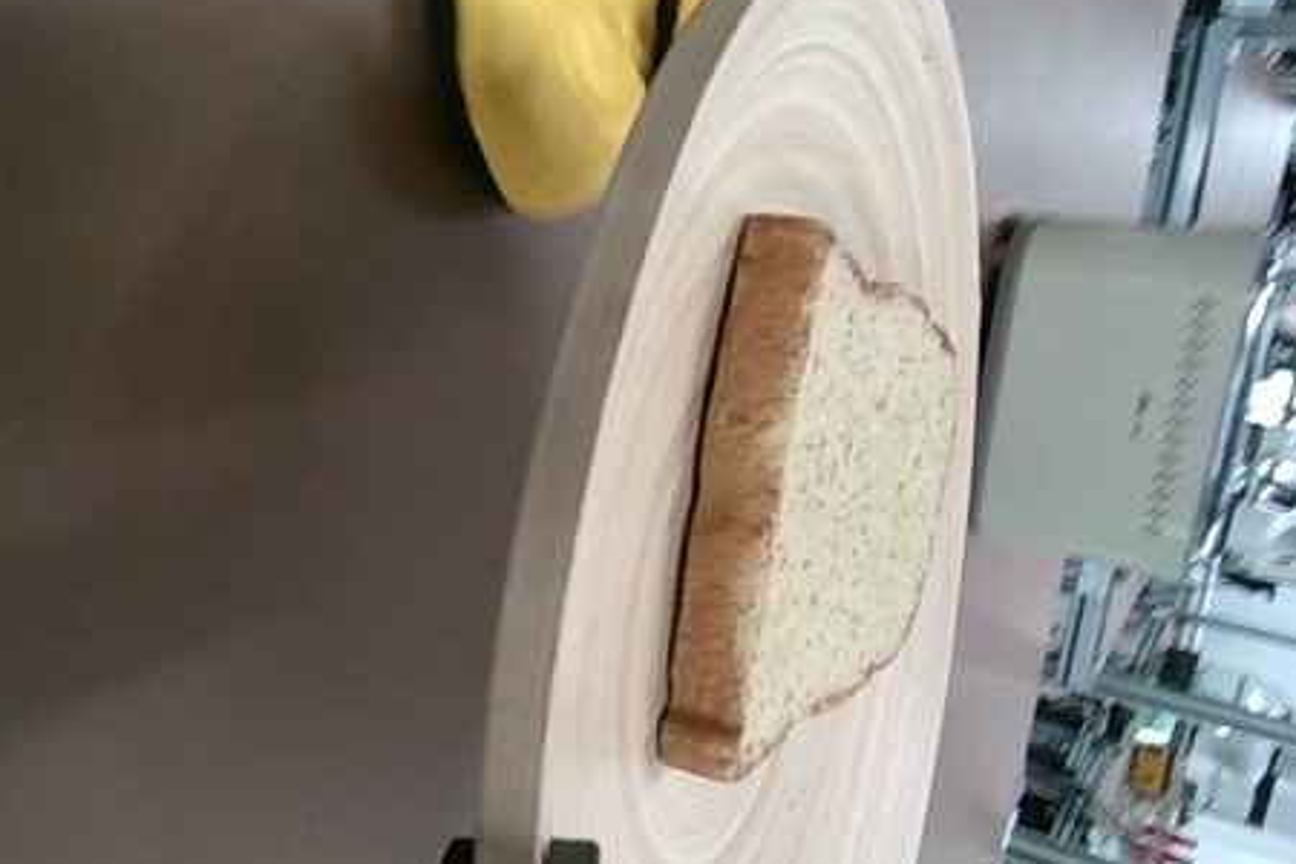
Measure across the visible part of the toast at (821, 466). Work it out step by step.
Actual size ≈ 10.5 cm
Opposite edges: (772, 752), (857, 264)
Apparent size = √((857 - 772)² + (752 - 264)²) = 495 px
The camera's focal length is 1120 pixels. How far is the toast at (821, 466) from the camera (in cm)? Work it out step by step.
Distance = focal length × actual size / apparent size = 1120 × 10.5 / 495 = 23.8 cm
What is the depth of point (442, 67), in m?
0.295
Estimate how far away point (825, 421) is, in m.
0.232
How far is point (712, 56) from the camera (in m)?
0.161
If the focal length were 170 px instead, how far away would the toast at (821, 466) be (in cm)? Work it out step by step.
Distance = focal length × actual size / apparent size = 170 × 10.5 / 495 = 3.6 cm
